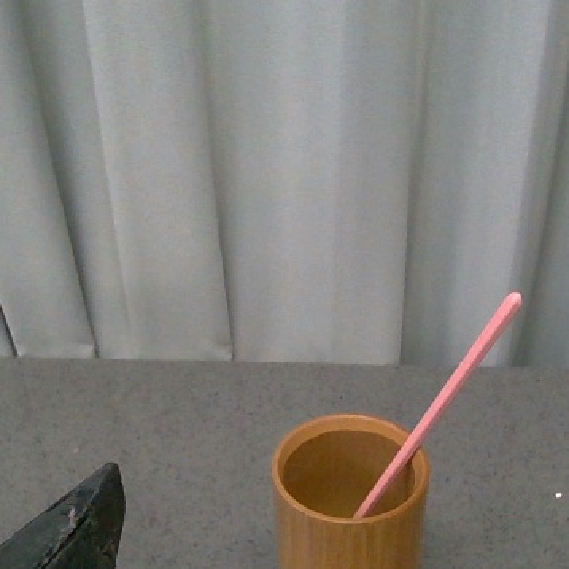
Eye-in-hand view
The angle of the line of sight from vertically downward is 64 deg.
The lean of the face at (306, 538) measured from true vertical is 1 deg.
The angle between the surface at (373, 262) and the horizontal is 90 deg.
